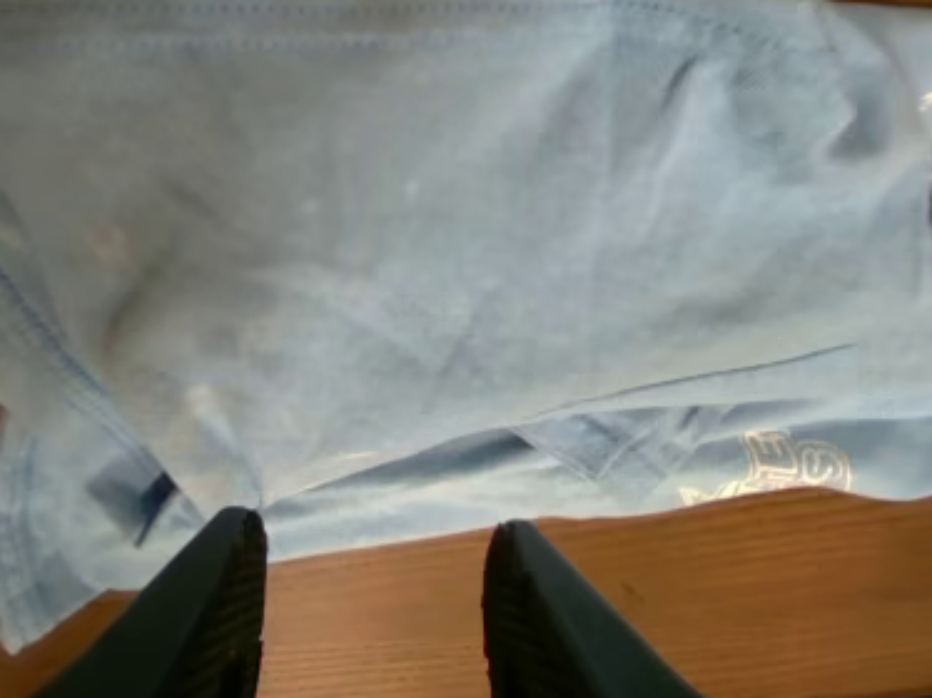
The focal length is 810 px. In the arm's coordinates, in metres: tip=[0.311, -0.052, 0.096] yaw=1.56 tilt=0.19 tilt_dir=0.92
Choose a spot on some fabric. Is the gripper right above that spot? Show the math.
Fabric: at (437, 228)
Where the gripper would land: (311, 188)
Error right in the picture: about 0.028 m
Error up in the picture: about -0.011 m
Picture right, in the arm's axes = (cos(yaw), sin(yaw)) = (cos(1.56), sin(1.56)) = (0.011, 1.000)
Picture up, in the arm's axes = (-sin(yaw), cos(yaw)) = (-1.000, 0.011)
Move = error right * picture right + error up * picture up = 0.028 * (0.011, 1.000) + (-0.011) * (-1.000, 0.011) = (0.011, 0.028) m
Target = tip + move = (0.311, -0.052) + (0.011, 0.028) = (0.322, -0.024) m
Length of the move = sqrt(0.011^2 + 0.028^2) = 0.030 m
Lined up (within 0.02 m)? 0.030 >= 0.02, so no
